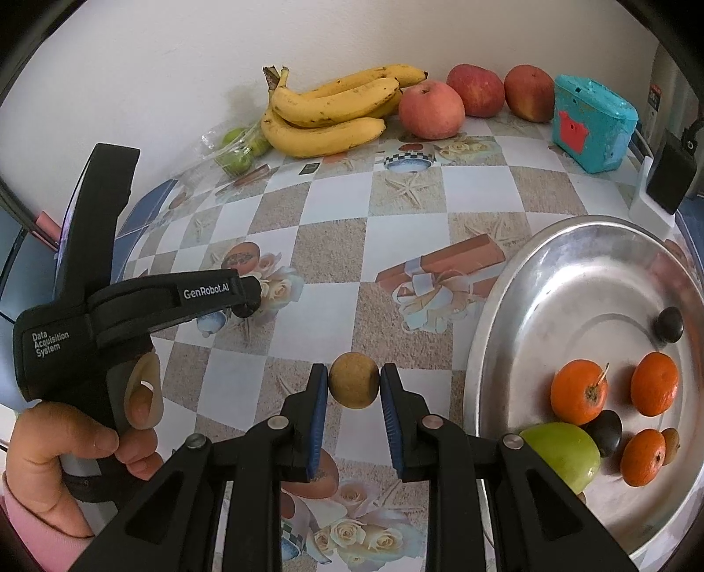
Measured in 3D, the distance from the point at <537, 437> to the brown round fruit located at <354, 386> is 10 cm.
The 3D distance between the point at <442, 183> and the point at <316, 93> comes to 20 cm.
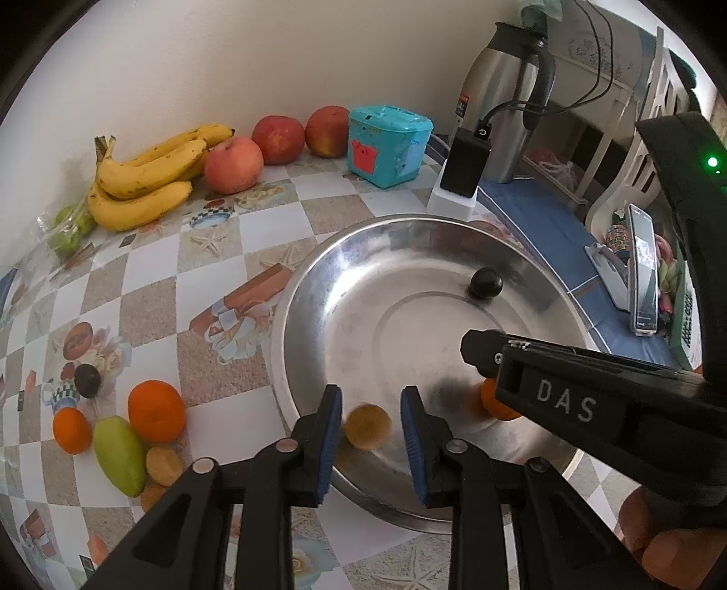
Measured in 3D, the distance from the steel bowl located at <318, 272> to the point at <199, 379> is 11 cm.
The 3D distance between the point at <344, 91> and the point at <275, 114> comes to 11 cm.
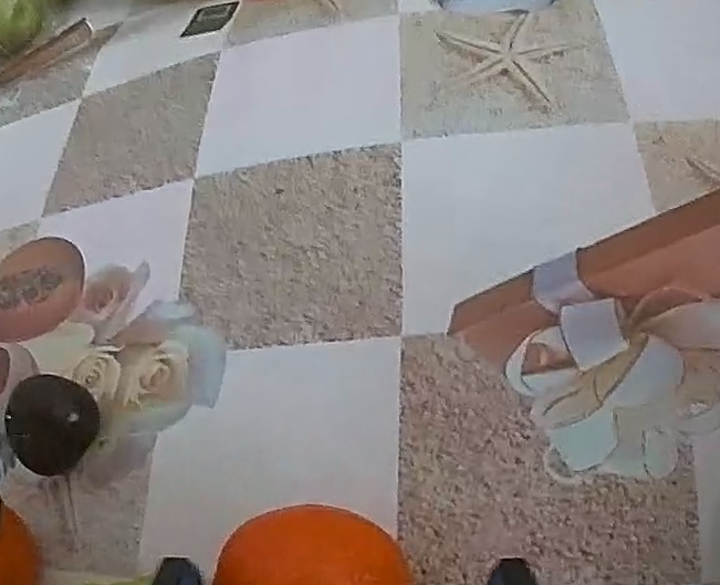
Measured in 3D, the distance from the point at <241, 541> to the point at <30, 510> is 9 cm.
The 3D distance between the point at <183, 335> and the point at <386, 69> comes to 10 cm.
